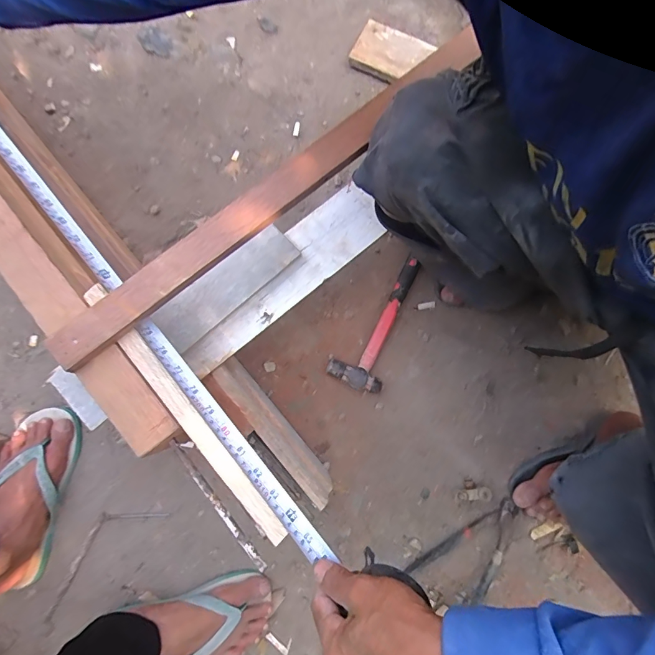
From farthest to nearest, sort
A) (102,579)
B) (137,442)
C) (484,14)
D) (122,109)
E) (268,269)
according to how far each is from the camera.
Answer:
(122,109)
(102,579)
(268,269)
(137,442)
(484,14)

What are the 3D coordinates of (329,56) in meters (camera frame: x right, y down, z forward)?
(0.003, -0.515, 0.752)

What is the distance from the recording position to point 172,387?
0.380m

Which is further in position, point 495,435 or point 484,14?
point 495,435

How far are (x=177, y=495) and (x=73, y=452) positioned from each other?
0.579 ft

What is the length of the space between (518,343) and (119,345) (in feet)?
2.008

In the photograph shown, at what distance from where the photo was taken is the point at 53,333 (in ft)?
1.195

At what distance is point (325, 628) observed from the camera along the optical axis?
311 mm

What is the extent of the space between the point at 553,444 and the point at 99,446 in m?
0.741

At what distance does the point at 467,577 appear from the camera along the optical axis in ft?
2.096

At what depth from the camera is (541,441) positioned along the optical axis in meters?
0.663

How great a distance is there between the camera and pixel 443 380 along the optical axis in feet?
2.259

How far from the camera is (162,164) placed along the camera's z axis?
0.716 meters

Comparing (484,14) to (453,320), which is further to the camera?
(453,320)

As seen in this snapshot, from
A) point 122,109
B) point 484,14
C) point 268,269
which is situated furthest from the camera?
point 122,109

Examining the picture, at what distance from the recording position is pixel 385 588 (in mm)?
296

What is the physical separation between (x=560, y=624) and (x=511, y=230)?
0.308m

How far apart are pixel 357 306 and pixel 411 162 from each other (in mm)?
377

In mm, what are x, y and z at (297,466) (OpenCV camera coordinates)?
(-39, 184, 524)

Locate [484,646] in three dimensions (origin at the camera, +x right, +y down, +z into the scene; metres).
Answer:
(0.098, 0.198, 0.246)

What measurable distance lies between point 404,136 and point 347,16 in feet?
2.003

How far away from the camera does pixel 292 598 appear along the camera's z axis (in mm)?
625

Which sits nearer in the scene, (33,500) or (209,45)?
(33,500)
